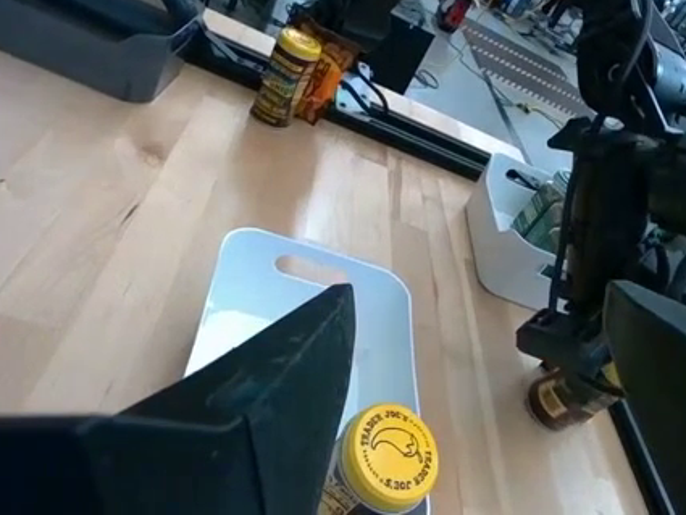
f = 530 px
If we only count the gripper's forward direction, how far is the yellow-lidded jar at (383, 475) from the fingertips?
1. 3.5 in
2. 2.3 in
1.
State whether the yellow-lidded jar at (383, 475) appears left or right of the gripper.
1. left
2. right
1.
